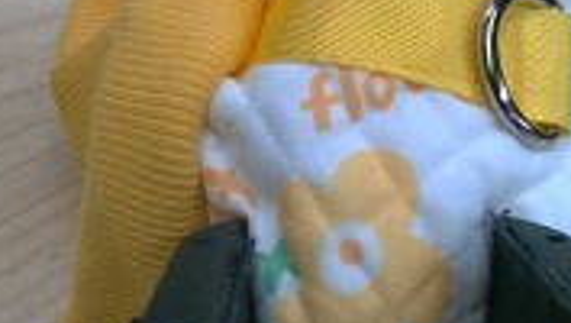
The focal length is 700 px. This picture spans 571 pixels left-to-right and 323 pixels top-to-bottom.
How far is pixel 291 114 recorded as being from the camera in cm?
9.5

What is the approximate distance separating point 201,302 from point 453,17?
0.167 feet

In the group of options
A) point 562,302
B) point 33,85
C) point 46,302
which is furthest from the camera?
point 33,85

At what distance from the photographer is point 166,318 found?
0.236 ft

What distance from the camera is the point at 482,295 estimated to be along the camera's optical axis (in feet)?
0.31

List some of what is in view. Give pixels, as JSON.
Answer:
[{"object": "metal D-ring", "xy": [524, 66]}]

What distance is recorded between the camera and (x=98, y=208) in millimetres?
106

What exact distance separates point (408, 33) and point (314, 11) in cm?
2.2

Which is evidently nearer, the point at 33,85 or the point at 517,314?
the point at 517,314

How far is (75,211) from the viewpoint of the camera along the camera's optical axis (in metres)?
0.15

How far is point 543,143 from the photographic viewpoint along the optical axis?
9.5cm

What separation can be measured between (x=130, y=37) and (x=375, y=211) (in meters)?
0.05

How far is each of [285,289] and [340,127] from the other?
23 mm

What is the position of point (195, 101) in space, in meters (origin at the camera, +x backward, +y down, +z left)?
(-0.111, -0.009, 0.014)

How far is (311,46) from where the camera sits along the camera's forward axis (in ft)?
0.36

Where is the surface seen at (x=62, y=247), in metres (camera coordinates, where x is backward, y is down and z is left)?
(-0.143, 0.018, 0.045)

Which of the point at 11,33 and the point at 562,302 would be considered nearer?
the point at 562,302

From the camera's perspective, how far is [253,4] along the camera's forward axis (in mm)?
121
